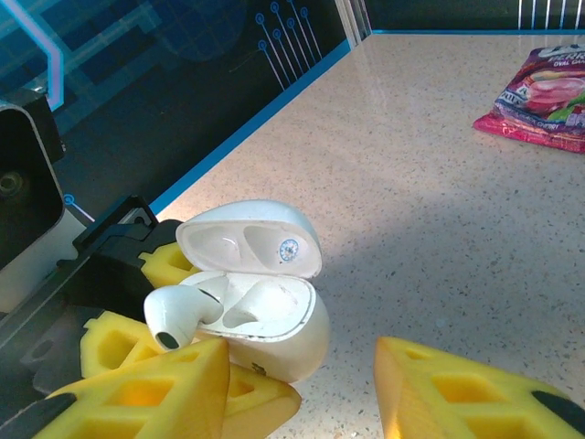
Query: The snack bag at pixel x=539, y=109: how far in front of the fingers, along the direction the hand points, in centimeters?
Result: 30.9 cm.
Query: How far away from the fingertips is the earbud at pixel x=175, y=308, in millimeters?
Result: 34 mm.
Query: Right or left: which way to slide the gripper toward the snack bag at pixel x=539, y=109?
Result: Right.
